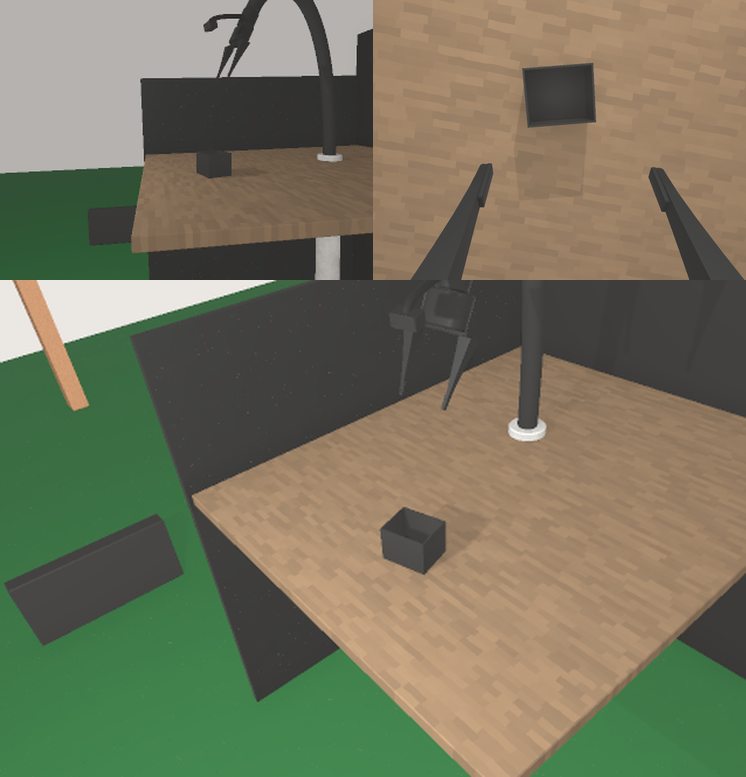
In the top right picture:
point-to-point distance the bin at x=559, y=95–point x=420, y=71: 22.2cm
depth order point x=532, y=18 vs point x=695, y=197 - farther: point x=695, y=197
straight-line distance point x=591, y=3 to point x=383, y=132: 38.6cm
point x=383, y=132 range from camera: 43.9cm
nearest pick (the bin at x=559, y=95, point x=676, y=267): the bin at x=559, y=95
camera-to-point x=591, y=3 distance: 42.2cm
